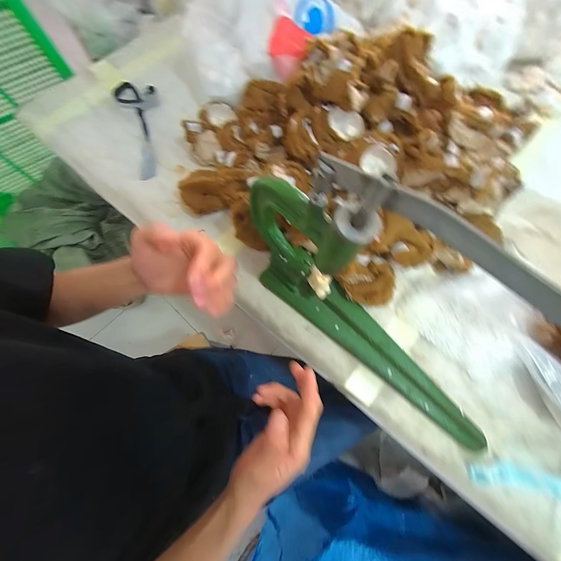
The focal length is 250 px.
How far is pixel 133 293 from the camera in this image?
32.7 cm

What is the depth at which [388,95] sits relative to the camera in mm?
385

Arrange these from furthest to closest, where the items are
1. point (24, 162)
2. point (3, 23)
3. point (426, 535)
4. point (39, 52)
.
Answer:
point (24, 162)
point (39, 52)
point (3, 23)
point (426, 535)

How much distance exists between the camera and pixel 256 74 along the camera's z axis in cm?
46.2

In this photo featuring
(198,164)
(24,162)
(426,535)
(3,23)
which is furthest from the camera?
(24,162)

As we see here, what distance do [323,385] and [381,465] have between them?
591mm

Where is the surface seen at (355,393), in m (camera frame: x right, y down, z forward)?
(0.109, 0.164, 0.368)

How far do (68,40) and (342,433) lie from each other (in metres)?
1.894

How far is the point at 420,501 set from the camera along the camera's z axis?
818 millimetres

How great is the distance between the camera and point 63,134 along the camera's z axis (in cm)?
46.6

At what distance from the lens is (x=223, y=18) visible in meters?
0.456

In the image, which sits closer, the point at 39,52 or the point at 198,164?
the point at 198,164

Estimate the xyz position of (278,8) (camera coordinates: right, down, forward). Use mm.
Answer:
(-3, -435, 404)

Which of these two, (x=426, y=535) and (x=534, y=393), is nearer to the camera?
(x=534, y=393)

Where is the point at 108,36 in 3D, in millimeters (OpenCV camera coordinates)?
(-494, -699, 723)

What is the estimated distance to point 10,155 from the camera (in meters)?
0.985

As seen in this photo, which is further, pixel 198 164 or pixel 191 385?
pixel 198 164

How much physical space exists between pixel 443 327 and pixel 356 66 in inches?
16.05

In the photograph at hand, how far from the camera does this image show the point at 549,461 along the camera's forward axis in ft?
1.122

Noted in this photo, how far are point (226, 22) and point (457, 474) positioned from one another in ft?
2.636

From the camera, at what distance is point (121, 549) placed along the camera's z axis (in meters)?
0.268

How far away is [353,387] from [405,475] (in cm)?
77.1

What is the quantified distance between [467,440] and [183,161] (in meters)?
0.644
